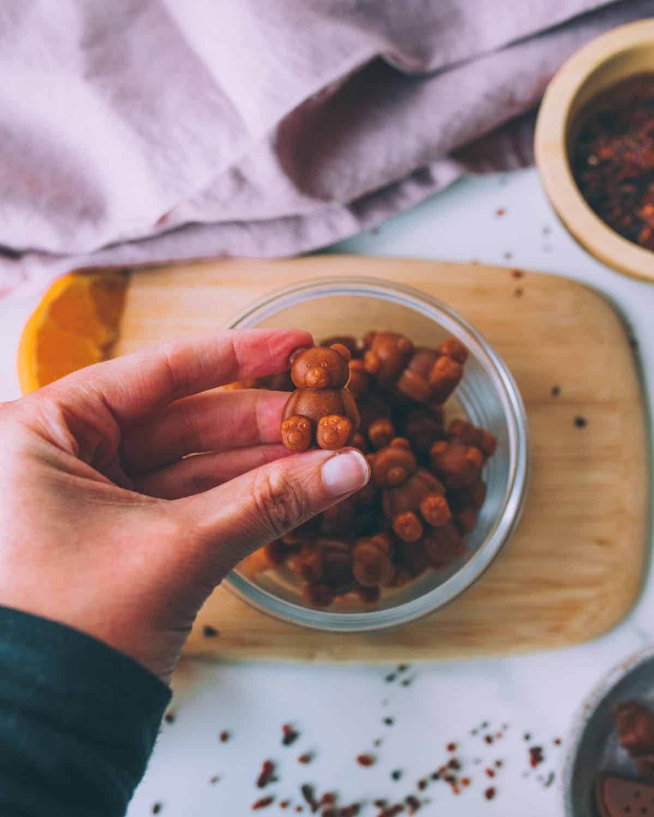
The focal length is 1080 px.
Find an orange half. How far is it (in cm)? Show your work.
Location: (70, 327)
Edge pixels: (21, 390), (119, 273)
Size in the image = √((119 - 21)² + (390 - 273)²) = 153 px
Actual size ≈ 6.3 cm
Distance from the camera = focal length × actual size / size in the image = 1080 × 6.3 / 153 = 44.5 cm
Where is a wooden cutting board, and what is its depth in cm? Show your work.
Location: (569, 460)
Edge pixels: (140, 272), (642, 558)
Size in the image = √((642 - 140)² + (558 - 272)²) = 578 px
Actual size ≈ 23.7 cm
Distance from the camera = focal length × actual size / size in the image = 1080 × 23.7 / 578 = 44.3 cm
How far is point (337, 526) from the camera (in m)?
0.41
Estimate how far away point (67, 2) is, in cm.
44.2
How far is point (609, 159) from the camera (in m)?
0.45
